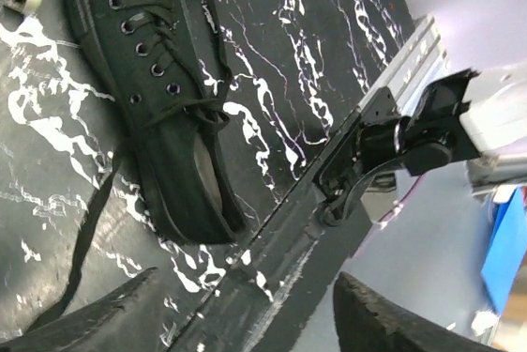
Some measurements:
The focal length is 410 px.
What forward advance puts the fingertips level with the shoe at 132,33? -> About 19.6 centimetres.
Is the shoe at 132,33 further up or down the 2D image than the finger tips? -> Up.
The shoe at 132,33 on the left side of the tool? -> Yes.
